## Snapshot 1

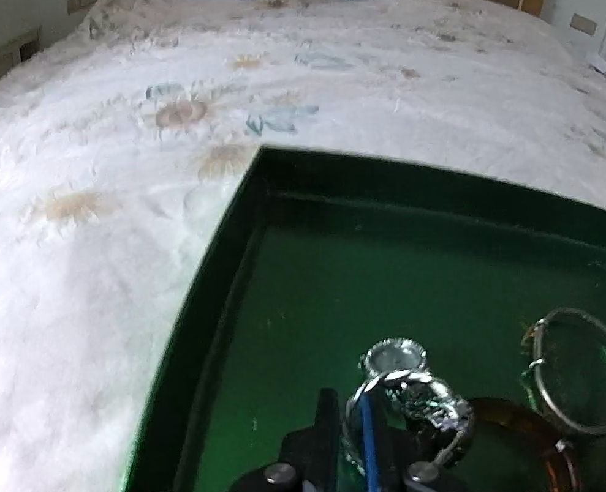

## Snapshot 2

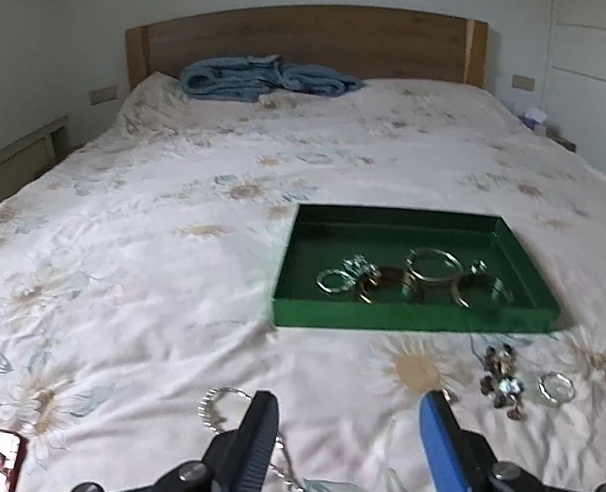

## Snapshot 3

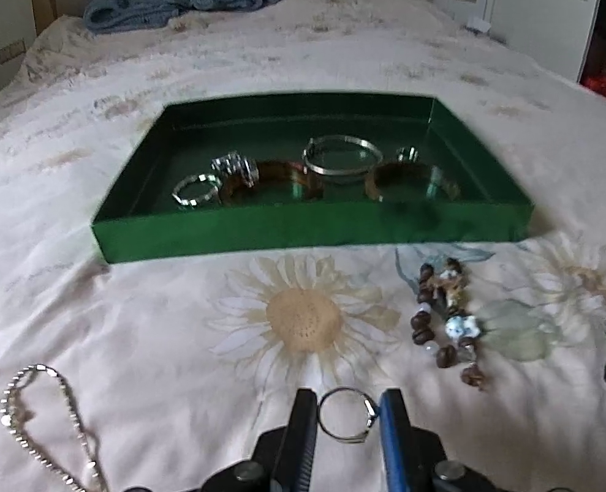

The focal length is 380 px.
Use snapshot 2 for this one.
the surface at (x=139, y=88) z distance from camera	1.460 m
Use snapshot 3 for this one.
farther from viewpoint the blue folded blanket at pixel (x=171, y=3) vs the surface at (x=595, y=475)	The blue folded blanket at pixel (x=171, y=3)
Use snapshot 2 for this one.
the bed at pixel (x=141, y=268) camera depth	0.469 m
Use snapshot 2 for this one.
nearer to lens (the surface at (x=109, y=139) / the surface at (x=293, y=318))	The surface at (x=293, y=318)
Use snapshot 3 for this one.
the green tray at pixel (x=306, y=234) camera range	0.231 m
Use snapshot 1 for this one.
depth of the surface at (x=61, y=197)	0.238 m
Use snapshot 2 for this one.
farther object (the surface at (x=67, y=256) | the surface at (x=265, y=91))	The surface at (x=265, y=91)
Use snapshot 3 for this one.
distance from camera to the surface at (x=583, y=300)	0.198 m
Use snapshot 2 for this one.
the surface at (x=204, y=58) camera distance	1.678 m
